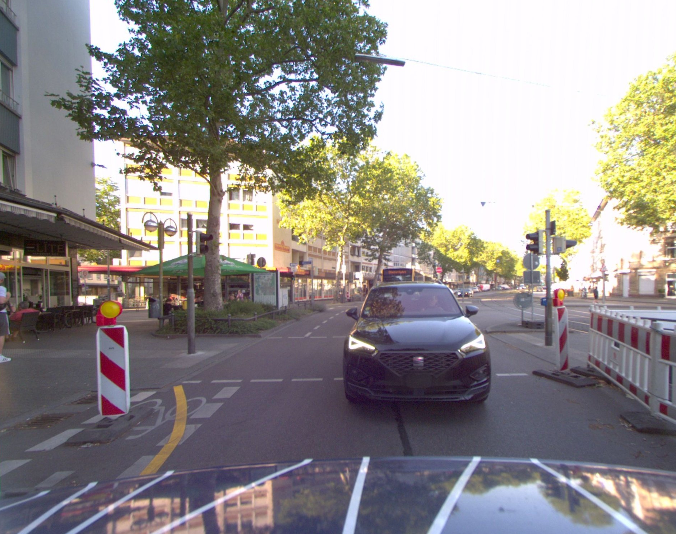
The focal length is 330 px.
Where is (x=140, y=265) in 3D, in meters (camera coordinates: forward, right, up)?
(30.72, -17.22, 0.02)

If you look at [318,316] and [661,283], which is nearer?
[318,316]

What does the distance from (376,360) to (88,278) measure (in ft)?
98.3

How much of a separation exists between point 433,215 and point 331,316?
26952mm

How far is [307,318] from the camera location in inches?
680

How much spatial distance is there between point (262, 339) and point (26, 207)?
21.3ft

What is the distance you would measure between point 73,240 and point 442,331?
15380 mm

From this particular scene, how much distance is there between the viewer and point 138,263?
30646 mm

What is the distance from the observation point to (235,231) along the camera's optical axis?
108ft

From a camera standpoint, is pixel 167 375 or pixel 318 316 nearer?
pixel 167 375

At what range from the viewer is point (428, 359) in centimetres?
336

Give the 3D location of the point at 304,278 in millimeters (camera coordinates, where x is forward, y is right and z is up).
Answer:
(40915, -3974, -1539)

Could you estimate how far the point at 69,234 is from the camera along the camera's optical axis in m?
12.6

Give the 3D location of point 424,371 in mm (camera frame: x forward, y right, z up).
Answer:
(3332, 921, -1118)

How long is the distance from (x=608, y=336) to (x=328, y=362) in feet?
17.0

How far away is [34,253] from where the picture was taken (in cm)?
1302

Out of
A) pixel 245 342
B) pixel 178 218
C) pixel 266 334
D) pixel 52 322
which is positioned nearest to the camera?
pixel 245 342

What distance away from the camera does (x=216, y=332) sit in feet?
35.2

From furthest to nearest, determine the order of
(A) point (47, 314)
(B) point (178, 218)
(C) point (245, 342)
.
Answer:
(B) point (178, 218), (A) point (47, 314), (C) point (245, 342)

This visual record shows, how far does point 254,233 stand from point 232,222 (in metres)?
2.23

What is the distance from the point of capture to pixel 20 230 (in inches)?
461

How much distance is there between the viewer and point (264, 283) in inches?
674

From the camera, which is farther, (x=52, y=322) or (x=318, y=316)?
(x=318, y=316)
